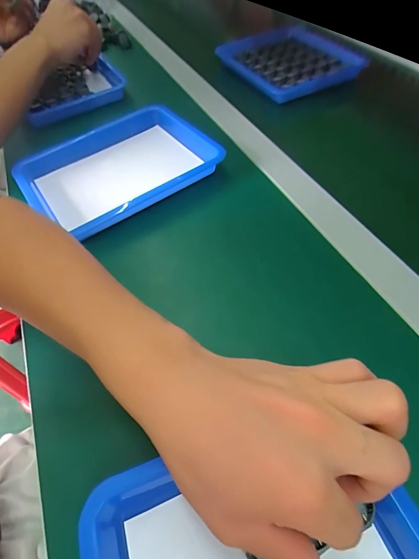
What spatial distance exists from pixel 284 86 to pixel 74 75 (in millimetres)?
384

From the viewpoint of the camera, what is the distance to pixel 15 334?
1163mm

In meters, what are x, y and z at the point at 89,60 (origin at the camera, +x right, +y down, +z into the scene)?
(-0.213, -0.390, 0.583)

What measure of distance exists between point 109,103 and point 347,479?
1.883 ft

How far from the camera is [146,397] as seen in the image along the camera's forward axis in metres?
0.15

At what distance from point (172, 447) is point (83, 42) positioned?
0.62 m

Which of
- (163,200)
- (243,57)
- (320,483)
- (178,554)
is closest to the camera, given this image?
(320,483)

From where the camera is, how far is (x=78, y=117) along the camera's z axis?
50.8cm

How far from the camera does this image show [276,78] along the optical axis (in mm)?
521

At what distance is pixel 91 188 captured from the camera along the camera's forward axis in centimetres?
46.8

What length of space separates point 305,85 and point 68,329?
0.50 m

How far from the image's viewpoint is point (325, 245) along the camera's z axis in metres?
0.33

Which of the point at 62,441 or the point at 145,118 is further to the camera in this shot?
the point at 145,118

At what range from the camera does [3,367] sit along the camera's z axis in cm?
81.2

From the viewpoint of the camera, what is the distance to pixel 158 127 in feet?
1.52

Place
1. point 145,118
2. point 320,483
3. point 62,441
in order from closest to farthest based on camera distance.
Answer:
1. point 320,483
2. point 62,441
3. point 145,118

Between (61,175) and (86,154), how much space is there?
0.04 m

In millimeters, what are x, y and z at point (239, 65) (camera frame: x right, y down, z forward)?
(51, -365, 559)

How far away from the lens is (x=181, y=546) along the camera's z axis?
0.19 metres

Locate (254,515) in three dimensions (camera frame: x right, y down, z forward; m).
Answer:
(0.019, 0.098, 0.136)

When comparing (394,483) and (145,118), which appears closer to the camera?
(394,483)

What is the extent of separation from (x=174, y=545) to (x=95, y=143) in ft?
1.42

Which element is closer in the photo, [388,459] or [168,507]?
[388,459]
